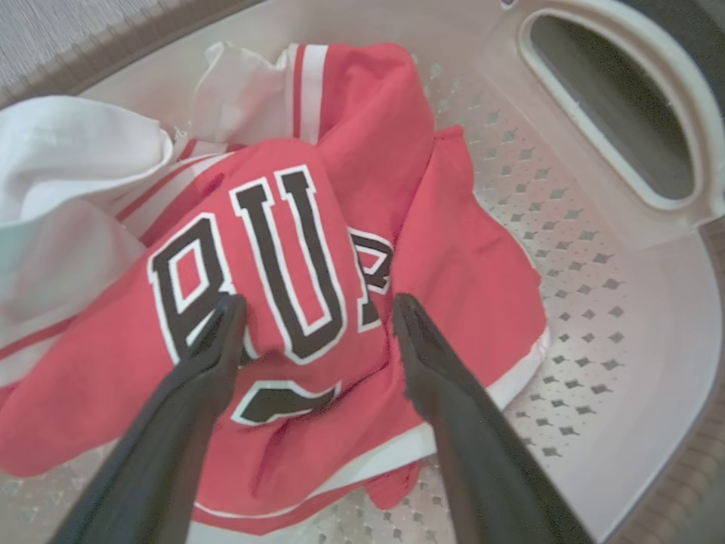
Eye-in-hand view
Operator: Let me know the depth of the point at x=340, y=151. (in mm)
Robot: 143 mm.
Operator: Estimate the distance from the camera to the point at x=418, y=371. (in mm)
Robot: 87 mm.
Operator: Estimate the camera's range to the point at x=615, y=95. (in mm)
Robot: 339 mm.
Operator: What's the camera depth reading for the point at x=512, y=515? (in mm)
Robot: 60 mm.
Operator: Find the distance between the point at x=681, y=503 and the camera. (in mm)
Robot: 119 mm.
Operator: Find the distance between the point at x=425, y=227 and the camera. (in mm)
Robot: 161 mm.
